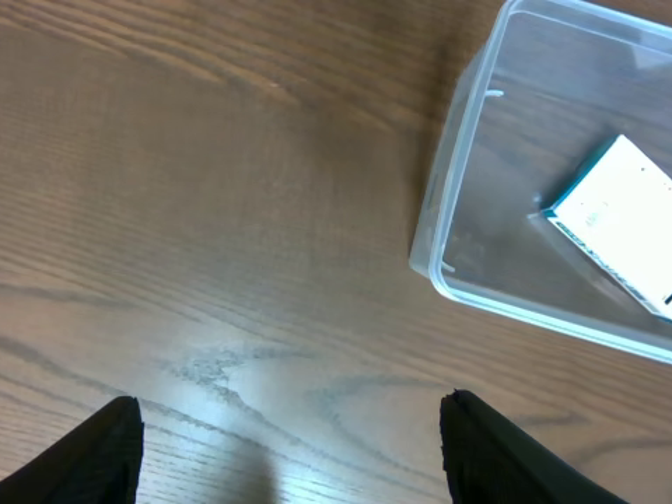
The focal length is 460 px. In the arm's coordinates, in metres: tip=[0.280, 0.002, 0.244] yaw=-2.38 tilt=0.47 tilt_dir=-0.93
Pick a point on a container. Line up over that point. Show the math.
Container: pixel (584, 74)
Where the gripper would land: (287, 299)
Offset right in the picture ≈ 0.231 m
Offset up in the picture ≈ 0.180 m
Picture right, in the arm's axes = (cos(yaw), sin(yaw)) = (cos(-2.38), sin(-2.38)) = (-0.724, -0.690)
Picture up, in the arm's axes = (-sin(yaw), cos(yaw)) = (0.690, -0.724)
Move = offset right × picture right + offset up × picture up = 0.231 × (-0.724, -0.690) + 0.180 × (0.690, -0.724) = (-0.043, -0.290) m
Goal = tip + move = (0.280, 0.002) + (-0.043, -0.290) = (0.237, -0.288) m
Distance to move = √((-0.043)² + (-0.290)²) = 0.293 m
Lined up to begin with (within 0.02 m)? 0.293 ≥ 0.02, so no
